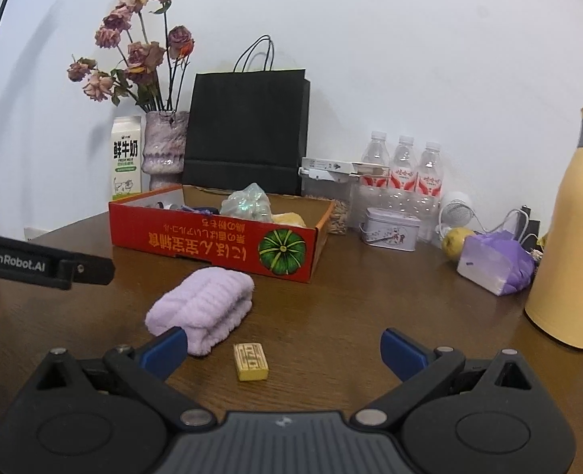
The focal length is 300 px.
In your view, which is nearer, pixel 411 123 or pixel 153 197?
pixel 153 197

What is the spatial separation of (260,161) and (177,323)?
1.392ft

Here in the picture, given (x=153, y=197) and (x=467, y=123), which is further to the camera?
(x=467, y=123)

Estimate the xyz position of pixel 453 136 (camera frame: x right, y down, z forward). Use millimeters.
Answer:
(367, -234, 578)

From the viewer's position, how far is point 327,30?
57.1 centimetres

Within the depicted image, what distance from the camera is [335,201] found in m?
0.57

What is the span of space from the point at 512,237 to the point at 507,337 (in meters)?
0.24

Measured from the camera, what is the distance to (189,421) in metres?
0.05

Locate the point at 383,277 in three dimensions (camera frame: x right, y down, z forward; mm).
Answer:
(130, 56, 402)

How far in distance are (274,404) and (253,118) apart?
51.6cm

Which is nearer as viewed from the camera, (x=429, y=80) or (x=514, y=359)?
(x=514, y=359)

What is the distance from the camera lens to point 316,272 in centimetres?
39.9

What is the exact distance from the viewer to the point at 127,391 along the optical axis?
0.205ft

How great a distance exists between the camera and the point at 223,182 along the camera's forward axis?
1.948 ft

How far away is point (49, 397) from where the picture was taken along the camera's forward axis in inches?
1.78

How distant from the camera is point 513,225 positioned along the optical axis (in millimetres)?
585

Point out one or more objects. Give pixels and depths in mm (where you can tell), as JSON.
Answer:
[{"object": "tin", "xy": [390, 233], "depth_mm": 531}, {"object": "clear crumpled bag", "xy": [246, 205]}, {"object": "purple pouch", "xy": [492, 265], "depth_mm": 379}, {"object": "small yellow block", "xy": [250, 361], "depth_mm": 195}, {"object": "folded lilac towel", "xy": [200, 307], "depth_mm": 213}, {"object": "pear", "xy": [454, 241], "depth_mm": 473}]

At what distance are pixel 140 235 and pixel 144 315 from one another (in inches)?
7.11
